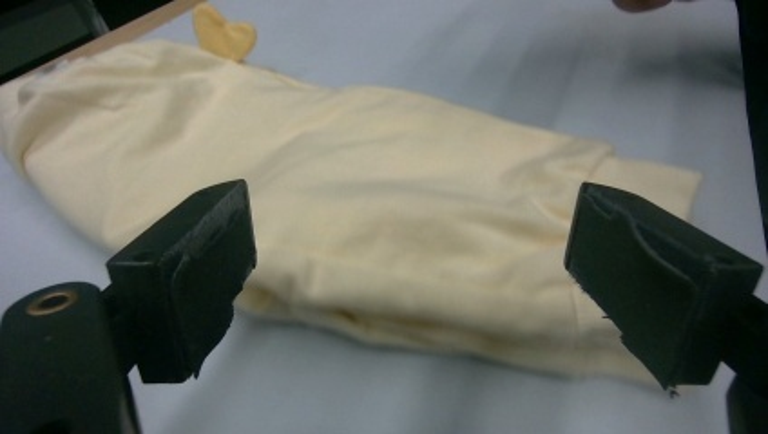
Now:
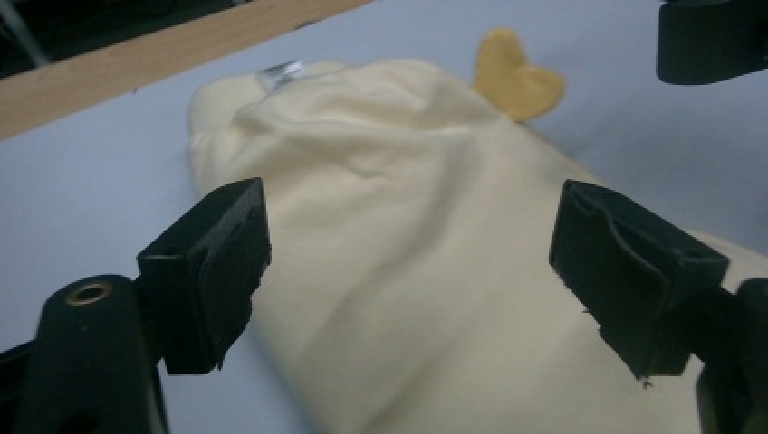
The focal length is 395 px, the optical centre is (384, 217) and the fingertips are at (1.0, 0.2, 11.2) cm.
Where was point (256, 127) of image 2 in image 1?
[25, 96]
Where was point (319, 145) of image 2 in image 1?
[72, 95]
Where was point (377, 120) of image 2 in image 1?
[118, 75]
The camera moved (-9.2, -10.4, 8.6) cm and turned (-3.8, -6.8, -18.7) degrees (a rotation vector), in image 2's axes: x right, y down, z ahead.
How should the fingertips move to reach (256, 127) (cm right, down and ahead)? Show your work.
Same point in image 1: (25, 96)
Lens distortion: small
Without the rotation = (25, 96) rotated by (3.8, 6.8, 18.7) degrees = (149, -17)
Parallax in y = -17 - 127 = -144 px
Pixels from centre = -17 - 217 = -234 px
Depth = (focal length · move down - pixels from centre · move ahead) / parallax = (395 · (-10.4) - (-234) · 8.6) / (-144) = (-4108 - (-2012.4)) / (-144) = -2095.6 / (-144) = 14.6 cm
Right of the camera = (x - centre x) · depth / focal length = (256 - 384) · 14.6 / 395 = -4.7 cm
Down from the camera = (y - centre y) · depth / focal length = (127 - 217) · 14.6 / 395 = -3.3 cm
From the fingertips = (right, down, depth) - fingertips = (-4.7, -3.3, 14.6) - (1.0, 0.2, 11.2) = (-5.7, -3.5, 3.4) cm
Is that point where the fingertips would close? no
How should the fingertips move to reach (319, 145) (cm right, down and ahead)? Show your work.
Same point in image 1: (72, 95)
Lens distortion: small
Without the rotation = (72, 95) rotated by (3.8, 6.8, 18.7) degrees = (189, -7)
Parallax in y = -7 - 145 = -152 px
Pixels from centre = -7 - 217 = -224 px
Depth = (focal length · move down - pixels from centre · move ahead) / parallax = (395 · (-10.4) - (-224) · 8.6) / (-152) = (-4108 - (-1926.4)) / (-152) = -2181.6 / (-152) = 14.4 cm
Right of the camera = (x - centre x) · depth / focal length = (319 - 384) · 14.4 / 395 = -2.4 cm
Down from the camera = (y - centre y) · depth / focal length = (145 - 217) · 14.4 / 395 = -2.6 cm
From the fingertips = (right, down, depth) - fingertips = (-2.4, -2.6, 14.4) - (1.0, 0.2, 11.2) = (-3.4, -2.8, 3.2) cm
Is that point where the fingertips would close? no
